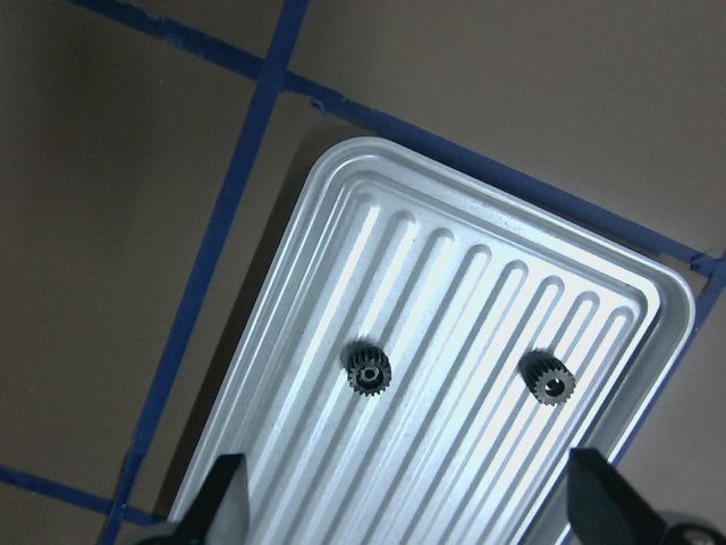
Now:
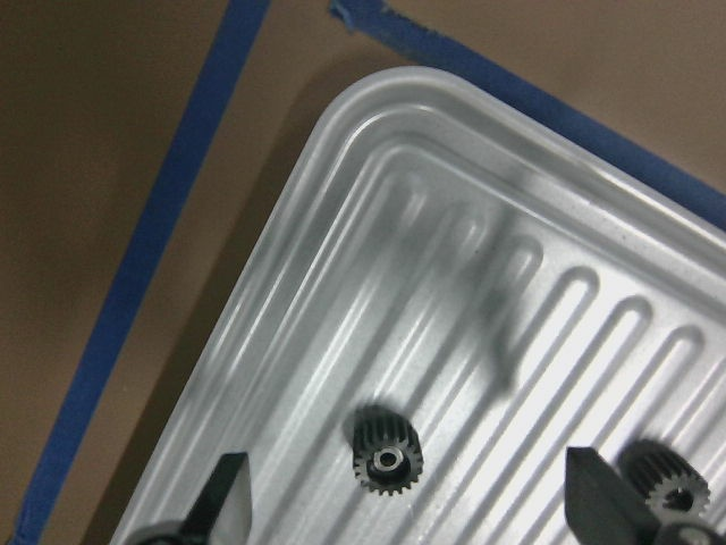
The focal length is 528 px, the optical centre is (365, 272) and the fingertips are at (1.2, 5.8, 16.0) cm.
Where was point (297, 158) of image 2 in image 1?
[299, 194]
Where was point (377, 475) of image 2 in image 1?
[363, 384]
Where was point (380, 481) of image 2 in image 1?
[365, 387]
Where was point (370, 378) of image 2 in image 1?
[355, 324]
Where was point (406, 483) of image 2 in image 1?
[382, 387]
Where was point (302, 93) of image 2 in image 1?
[298, 152]
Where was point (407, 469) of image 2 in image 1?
[382, 378]
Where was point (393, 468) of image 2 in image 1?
[373, 379]
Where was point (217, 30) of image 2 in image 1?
[244, 119]
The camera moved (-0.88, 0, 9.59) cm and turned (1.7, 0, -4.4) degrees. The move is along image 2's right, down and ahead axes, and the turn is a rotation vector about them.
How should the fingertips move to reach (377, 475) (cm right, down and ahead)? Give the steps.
In image 1: (363, 384)
Lens distortion: small
Without the rotation = (363, 384) rotated by (-1.7, 0, 4.4) degrees = (354, 400)
Parallax in y = 400 - 475 = -75 px
Pixels from centre = 400 - 272 = 128 px
Depth = (focal length · move down - pixels from centre · move ahead) / parallax = (528 · 0 - 128 · 9.59) / (-75) = (0 - 1227.52) / (-75) = -1227.52 / (-75) = 16.4 cm
Right of the camera = (x - centre x) · depth / focal length = (377 - 365) · 16.4 / 528 = 0.4 cm
Down from the camera = (y - centre y) · depth / focal length = (475 - 272) · 16.4 / 528 = 6.3 cm
Offset = (right, down, depth) - fingertips = (0.4, 6.3, 16.4) - (1.2, 5.8, 16.0) = (-0.8, 0.5, 0.4) cm
Between the fingers? yes
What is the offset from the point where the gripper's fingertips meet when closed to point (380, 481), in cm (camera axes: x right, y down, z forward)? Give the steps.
In image 1: (365, 387)
Lens distortion: small
Without the rotation = (365, 387) rotated by (-1.7, 0, 4.4) degrees = (356, 403)
Parallax in y = 403 - 481 = -78 px
Pixels from centre = 403 - 272 = 131 px
Depth = (focal length · move down - pixels from centre · move ahead) / parallax = (528 · 0 - 131 · 9.59) / (-78) = (0 - 1256.29) / (-78) = -1256.29 / (-78) = 16.1 cm
Right of the camera = (x - centre x) · depth / focal length = (380 - 365) · 16.1 / 528 = 0.5 cm
Down from the camera = (y - centre y) · depth / focal length = (481 - 272) · 16.1 / 528 = 6.4 cm
Offset = (right, down, depth) - fingertips = (0.5, 6.4, 16.1) - (1.2, 5.8, 16.0) = (-0.7, 0.6, 0.1) cm
Between the fingers? yes
